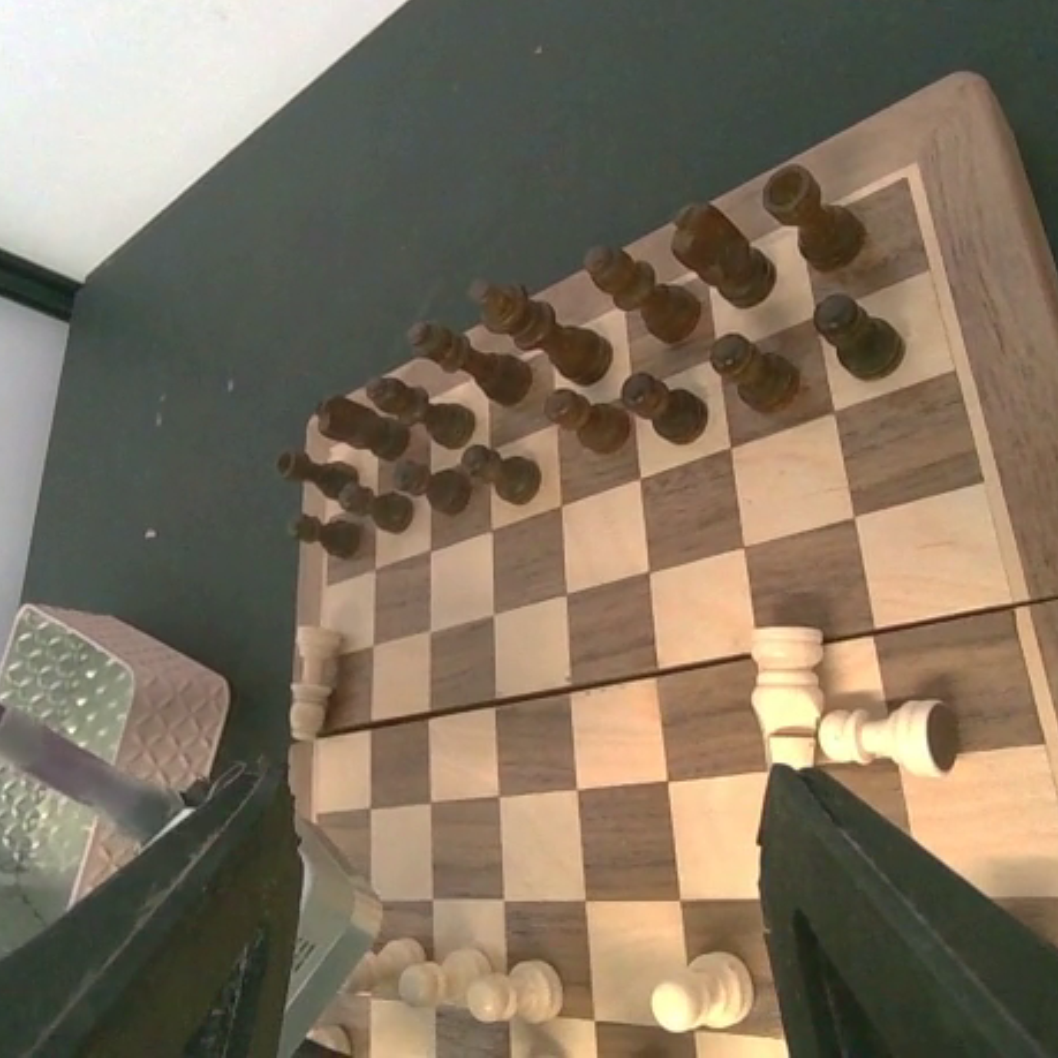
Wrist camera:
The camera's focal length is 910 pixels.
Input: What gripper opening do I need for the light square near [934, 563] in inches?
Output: 1.1 inches
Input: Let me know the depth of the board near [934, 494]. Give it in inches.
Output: 8.3 inches
